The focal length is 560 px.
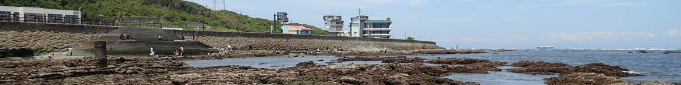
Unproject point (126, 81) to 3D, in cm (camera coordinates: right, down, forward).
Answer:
(-575, 104, 1505)

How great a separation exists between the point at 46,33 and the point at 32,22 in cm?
113

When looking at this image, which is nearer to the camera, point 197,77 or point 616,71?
point 197,77

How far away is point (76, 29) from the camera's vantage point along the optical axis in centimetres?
4031

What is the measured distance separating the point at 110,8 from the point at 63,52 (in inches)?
1612

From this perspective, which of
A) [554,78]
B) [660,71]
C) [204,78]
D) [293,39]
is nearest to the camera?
[204,78]

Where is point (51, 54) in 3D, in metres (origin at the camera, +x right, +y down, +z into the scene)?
(-17.38, 0.70, 33.72)

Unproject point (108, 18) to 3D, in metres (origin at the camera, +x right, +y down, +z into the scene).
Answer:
(-27.41, -2.78, 66.31)

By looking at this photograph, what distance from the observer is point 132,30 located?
43.0m

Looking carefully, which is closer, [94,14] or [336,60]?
[336,60]

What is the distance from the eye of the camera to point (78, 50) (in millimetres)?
35750

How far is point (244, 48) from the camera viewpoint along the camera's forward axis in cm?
5812

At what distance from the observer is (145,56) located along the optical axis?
37375 millimetres

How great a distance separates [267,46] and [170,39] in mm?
18109

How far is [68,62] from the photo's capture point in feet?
85.8

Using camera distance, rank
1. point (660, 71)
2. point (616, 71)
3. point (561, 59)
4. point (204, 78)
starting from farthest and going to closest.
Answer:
point (561, 59) > point (660, 71) > point (616, 71) > point (204, 78)

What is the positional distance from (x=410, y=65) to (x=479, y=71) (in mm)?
3052

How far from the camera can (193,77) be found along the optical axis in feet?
53.9

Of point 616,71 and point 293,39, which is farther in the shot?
point 293,39

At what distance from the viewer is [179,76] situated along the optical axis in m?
16.7

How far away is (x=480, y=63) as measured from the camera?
1282 inches

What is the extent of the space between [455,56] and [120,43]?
37.0 metres

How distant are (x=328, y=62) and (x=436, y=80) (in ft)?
68.2
